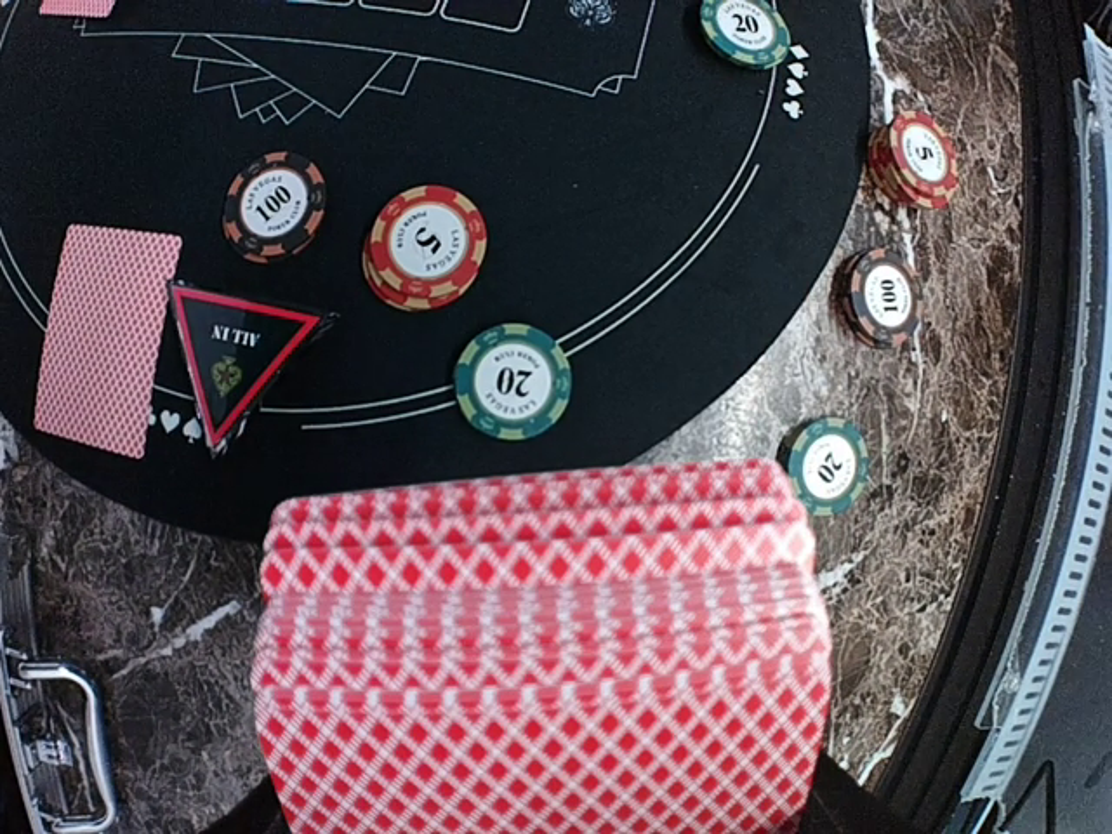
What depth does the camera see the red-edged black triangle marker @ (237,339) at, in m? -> It's 0.190 m away.
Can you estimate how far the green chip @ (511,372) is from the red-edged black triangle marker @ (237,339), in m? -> Close to 0.098 m.
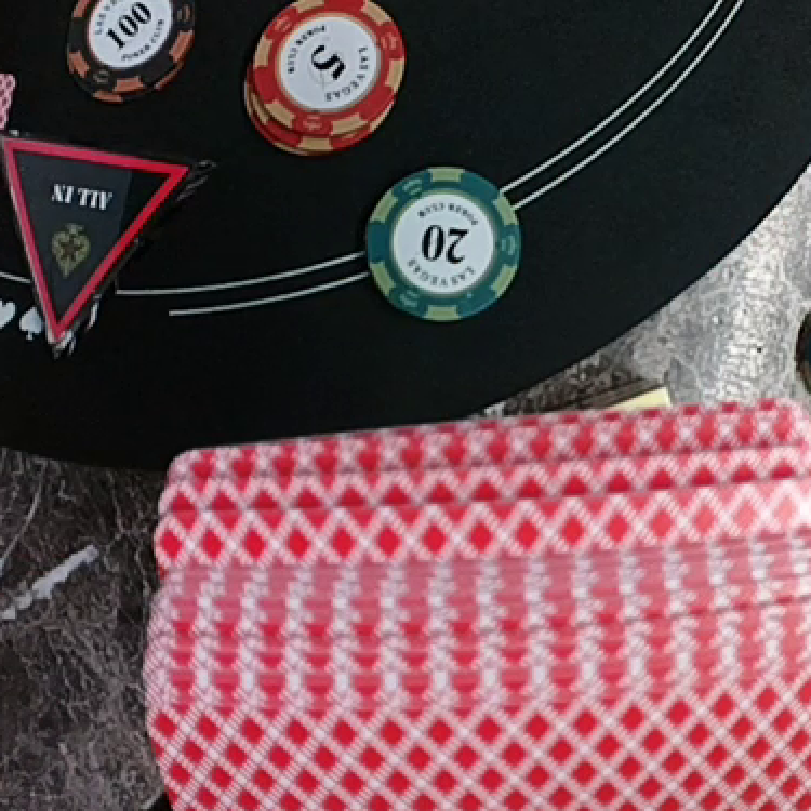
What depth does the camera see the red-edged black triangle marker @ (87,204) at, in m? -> It's 0.175 m away.
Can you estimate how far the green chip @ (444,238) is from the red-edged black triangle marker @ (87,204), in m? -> Close to 0.098 m.
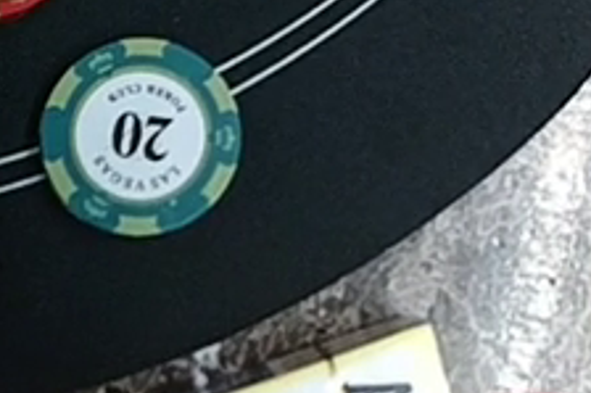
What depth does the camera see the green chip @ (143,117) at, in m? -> It's 0.175 m away.
